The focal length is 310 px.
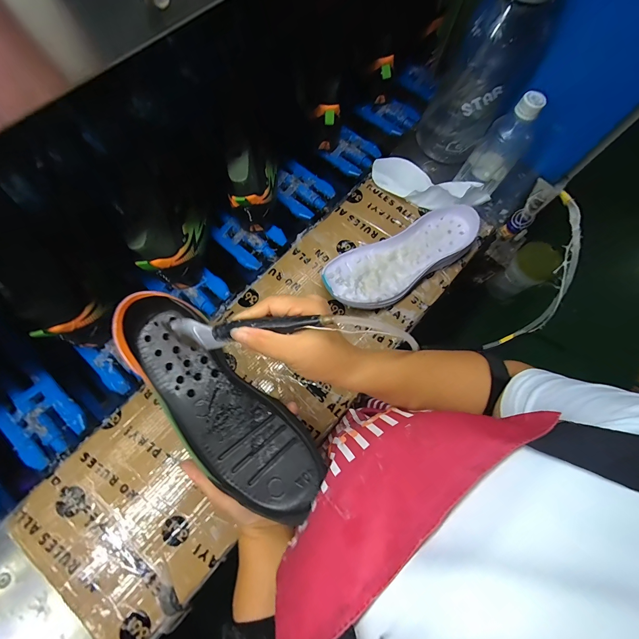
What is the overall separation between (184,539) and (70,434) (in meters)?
0.231

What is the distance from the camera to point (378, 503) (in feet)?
0.720

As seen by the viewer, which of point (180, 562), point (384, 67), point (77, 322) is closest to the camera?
point (180, 562)

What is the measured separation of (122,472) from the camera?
1.335 feet

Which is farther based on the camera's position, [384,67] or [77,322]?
[384,67]

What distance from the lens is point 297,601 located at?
0.206 meters

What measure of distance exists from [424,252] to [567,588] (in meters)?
0.434

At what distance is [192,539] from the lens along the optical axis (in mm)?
387

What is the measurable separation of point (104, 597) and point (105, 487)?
0.385 feet

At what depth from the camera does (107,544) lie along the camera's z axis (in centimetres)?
37.9

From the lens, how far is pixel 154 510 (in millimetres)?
394

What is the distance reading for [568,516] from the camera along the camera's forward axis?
0.163m

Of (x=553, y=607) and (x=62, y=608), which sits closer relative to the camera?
(x=553, y=607)

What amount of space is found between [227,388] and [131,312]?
125mm

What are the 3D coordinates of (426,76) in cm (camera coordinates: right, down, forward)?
(24.0, -54.7, 69.9)

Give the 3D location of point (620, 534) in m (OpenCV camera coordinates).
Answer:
(0.145, 0.104, 0.150)

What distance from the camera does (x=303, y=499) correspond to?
31.7cm

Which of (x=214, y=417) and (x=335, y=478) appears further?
(x=214, y=417)

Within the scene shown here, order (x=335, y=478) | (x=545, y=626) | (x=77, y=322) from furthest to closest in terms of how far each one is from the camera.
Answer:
1. (x=77, y=322)
2. (x=335, y=478)
3. (x=545, y=626)

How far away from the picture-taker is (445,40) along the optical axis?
59.0 centimetres

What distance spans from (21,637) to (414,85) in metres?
1.125

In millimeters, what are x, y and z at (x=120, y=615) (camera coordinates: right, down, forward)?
(-228, 339, 356)

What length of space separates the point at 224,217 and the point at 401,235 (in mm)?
326
